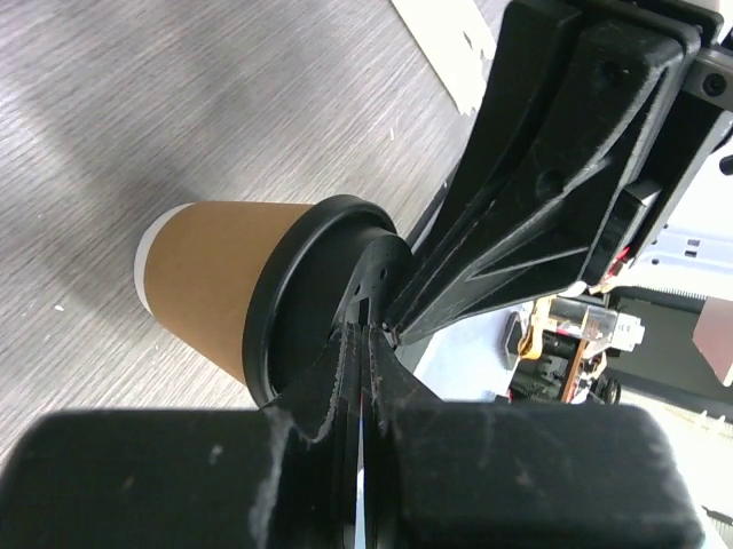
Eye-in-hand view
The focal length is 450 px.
How far is the spot at column 655, row 36 located from the spot at column 639, row 225? (Unit: meters) Roughly is fine. 0.07 m
How far is the black lid at pixel column 300, row 300 located from the spot at column 675, row 130? (Unit: meters) Roughly is fine. 0.13 m
How far is the spot at column 270, row 175 located from the spot at column 502, row 145? (Unit: meters) Roughly is fine. 0.14 m
How far is the spot at column 229, row 34 located from the spot at column 272, row 141? (Unit: meters) Roughly is fine. 0.05 m
0.28 m: is the black lid at pixel column 300, row 300 farther than that from the camera? Reply YES or NO. NO
Check: the spot at column 229, row 34 nearer than 0.48 m to camera? Reply YES or NO. YES
Which is closer to where the photo was taken from, the spot at column 272, row 141 or the spot at column 502, row 145? the spot at column 502, row 145
Estimate the distance between the camera and the spot at column 655, row 36. (Unit: meters) Roughly is fine. 0.11 m
